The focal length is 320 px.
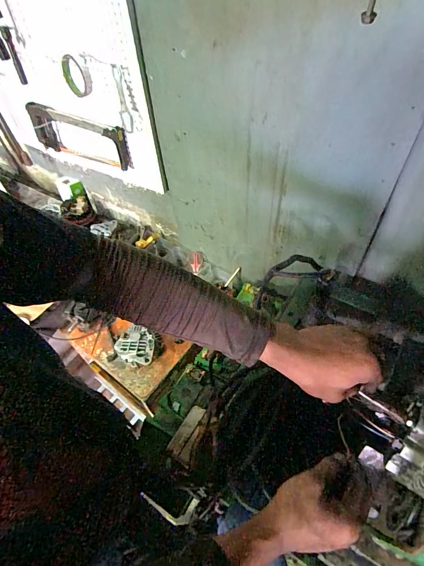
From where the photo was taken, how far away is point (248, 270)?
3.409 feet

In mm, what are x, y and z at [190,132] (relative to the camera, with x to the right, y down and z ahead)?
(-52, -367, 788)

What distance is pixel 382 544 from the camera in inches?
17.55

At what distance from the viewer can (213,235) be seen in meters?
1.025

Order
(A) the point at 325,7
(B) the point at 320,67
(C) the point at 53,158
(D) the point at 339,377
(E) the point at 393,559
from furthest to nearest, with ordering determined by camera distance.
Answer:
(C) the point at 53,158
(B) the point at 320,67
(A) the point at 325,7
(E) the point at 393,559
(D) the point at 339,377

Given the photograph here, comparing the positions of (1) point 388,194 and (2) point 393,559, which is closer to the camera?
(2) point 393,559

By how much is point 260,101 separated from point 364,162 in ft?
0.767

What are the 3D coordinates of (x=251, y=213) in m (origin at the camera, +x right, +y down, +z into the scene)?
(0.104, -0.183, 0.848)

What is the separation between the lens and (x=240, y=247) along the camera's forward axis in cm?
97.5

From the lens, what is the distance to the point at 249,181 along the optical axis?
78.7 centimetres

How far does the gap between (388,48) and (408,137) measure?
0.140 metres

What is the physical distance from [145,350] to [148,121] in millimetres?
636

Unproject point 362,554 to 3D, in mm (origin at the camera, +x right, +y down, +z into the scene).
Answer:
(210, 377, 449)

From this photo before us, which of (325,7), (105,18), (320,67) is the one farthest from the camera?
(105,18)

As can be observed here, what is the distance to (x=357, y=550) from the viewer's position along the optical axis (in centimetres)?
45.3

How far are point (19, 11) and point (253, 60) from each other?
628 millimetres

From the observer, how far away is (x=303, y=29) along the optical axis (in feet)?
1.746

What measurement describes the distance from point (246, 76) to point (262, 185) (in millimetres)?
227

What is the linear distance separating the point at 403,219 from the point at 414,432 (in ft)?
1.329

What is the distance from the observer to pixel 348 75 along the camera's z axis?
1.722ft

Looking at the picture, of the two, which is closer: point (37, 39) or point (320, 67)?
point (320, 67)

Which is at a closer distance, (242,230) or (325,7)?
(325,7)

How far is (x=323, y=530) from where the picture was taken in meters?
0.331
